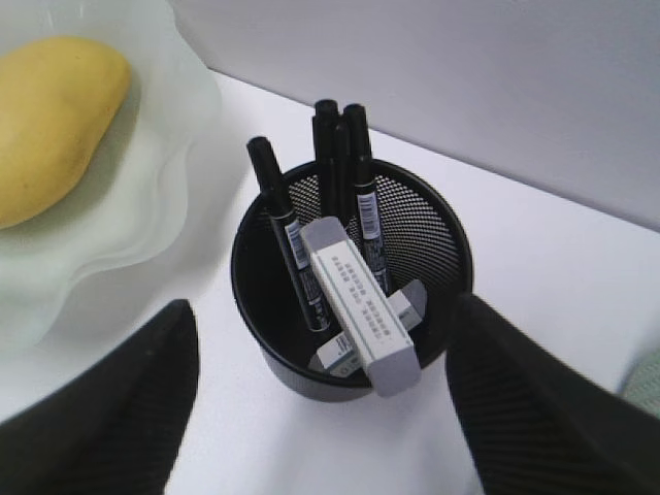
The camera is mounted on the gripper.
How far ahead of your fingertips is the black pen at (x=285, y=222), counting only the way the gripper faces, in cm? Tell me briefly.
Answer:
Approximately 6.3 centimetres.
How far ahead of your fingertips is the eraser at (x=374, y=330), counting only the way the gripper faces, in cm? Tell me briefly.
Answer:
Approximately 3.0 centimetres.
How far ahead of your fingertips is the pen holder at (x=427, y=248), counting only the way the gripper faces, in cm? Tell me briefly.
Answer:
Approximately 7.9 centimetres.
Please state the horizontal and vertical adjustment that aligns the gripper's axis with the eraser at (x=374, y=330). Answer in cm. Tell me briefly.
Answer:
Move 1.5 centimetres right and 2.0 centimetres down.
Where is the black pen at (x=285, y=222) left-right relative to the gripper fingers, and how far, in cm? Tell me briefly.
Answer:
Maybe 1.4 centimetres left.
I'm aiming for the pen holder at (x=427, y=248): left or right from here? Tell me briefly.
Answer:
right
